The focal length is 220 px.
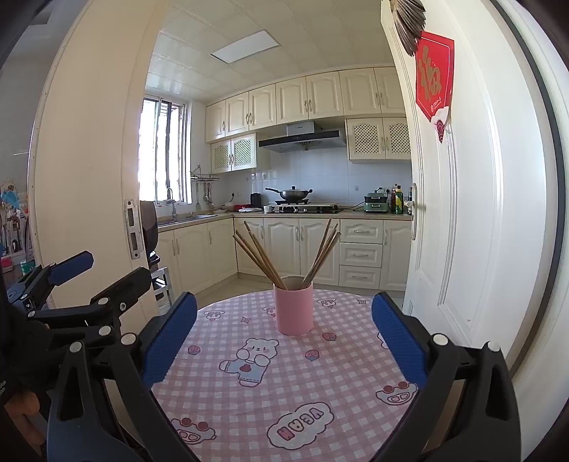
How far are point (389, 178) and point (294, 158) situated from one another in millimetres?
1151

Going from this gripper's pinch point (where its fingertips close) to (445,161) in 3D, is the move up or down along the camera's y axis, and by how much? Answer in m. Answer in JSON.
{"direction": "up", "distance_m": 0.235}

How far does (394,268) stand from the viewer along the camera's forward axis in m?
1.777

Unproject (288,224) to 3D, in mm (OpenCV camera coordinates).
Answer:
(47, -65, 2160)

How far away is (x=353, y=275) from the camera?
1.971 metres

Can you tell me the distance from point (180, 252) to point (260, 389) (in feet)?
5.656

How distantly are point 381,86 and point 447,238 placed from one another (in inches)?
73.99

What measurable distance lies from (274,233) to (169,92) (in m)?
2.137

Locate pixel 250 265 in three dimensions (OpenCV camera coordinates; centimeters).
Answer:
(-38.0, 38.8, 245.7)

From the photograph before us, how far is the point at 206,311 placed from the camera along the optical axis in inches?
20.23

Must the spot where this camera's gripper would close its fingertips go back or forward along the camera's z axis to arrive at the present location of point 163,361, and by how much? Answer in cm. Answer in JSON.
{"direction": "back", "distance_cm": 6.1}

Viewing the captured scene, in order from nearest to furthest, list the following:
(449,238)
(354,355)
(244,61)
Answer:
1. (354,355)
2. (449,238)
3. (244,61)

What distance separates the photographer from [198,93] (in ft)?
7.163

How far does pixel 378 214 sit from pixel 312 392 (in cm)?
182.3

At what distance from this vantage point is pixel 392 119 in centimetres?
175.1

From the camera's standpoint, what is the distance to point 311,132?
2083mm

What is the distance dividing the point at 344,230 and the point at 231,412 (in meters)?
1.838

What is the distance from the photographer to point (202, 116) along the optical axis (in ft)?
8.350

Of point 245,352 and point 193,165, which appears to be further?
point 193,165

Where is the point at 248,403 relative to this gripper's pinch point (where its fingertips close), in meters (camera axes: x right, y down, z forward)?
(-0.052, 0.211, 0.112)

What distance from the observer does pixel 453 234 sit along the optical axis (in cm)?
46.7

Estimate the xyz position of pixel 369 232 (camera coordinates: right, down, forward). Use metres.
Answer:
(0.749, 0.010, 1.836)

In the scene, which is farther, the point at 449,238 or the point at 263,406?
the point at 449,238

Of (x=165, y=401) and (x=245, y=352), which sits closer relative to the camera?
(x=165, y=401)

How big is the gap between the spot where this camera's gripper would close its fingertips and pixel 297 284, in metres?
0.345

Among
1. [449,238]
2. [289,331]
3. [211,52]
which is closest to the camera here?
[289,331]

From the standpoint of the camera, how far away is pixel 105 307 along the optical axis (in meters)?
0.082
